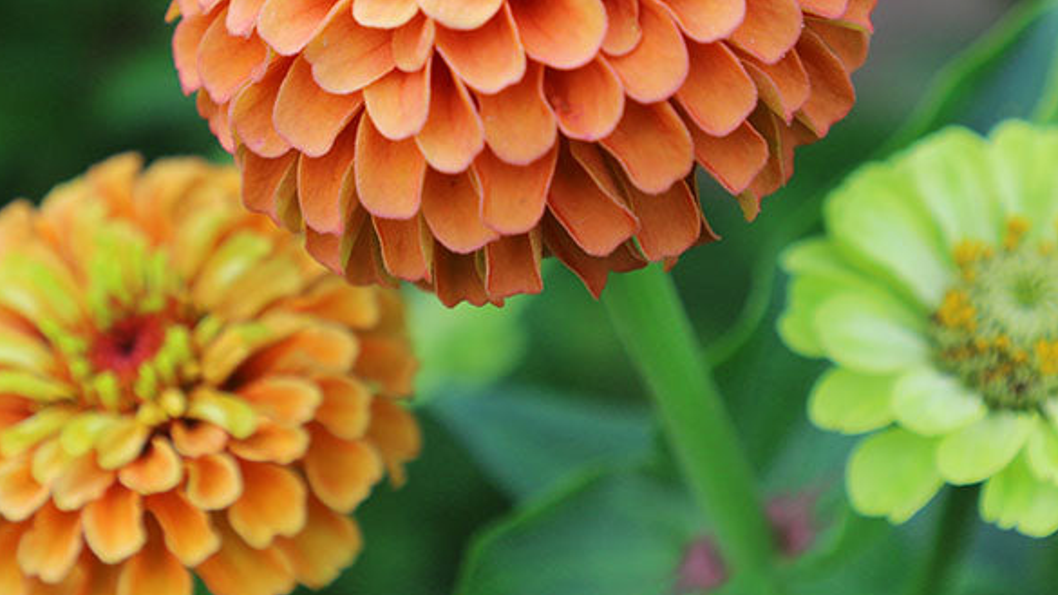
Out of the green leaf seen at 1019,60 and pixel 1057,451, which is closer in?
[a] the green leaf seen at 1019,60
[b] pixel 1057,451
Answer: [b] pixel 1057,451
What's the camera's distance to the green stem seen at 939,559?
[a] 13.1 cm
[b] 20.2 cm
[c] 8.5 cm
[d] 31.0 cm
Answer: [d] 31.0 cm
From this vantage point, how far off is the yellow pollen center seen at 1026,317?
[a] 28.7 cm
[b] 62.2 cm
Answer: [a] 28.7 cm
